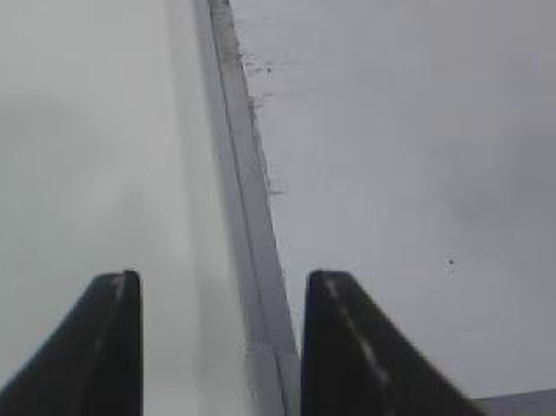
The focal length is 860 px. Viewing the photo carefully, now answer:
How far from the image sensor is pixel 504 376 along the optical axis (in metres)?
0.321

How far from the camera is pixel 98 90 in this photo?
394mm

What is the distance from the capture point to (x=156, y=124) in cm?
38.3

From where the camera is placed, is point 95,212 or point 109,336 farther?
point 95,212

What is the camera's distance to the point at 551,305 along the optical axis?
1.104ft

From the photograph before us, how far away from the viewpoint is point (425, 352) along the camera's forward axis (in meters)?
0.325

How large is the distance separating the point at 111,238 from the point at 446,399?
0.275m

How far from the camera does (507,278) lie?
342 millimetres

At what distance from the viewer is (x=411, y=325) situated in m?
0.330

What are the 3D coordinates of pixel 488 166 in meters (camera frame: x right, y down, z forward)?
(0.088, -0.018, 0.369)

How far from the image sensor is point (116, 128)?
0.382m

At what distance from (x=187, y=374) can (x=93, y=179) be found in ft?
0.320

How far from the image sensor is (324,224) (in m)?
0.352

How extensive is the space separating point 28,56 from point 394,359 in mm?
347

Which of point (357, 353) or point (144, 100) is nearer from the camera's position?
point (357, 353)

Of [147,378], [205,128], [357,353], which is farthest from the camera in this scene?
[205,128]

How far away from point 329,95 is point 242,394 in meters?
0.141

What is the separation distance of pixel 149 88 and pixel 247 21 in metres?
0.060

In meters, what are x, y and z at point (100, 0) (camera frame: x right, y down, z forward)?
(-0.090, -0.105, 0.426)

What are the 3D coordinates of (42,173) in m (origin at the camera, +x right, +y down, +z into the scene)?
(-0.102, -0.014, 0.368)

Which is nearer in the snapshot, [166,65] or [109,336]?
[109,336]

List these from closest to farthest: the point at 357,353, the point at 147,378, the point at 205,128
the point at 357,353 < the point at 147,378 < the point at 205,128

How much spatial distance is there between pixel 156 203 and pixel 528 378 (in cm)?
15.6
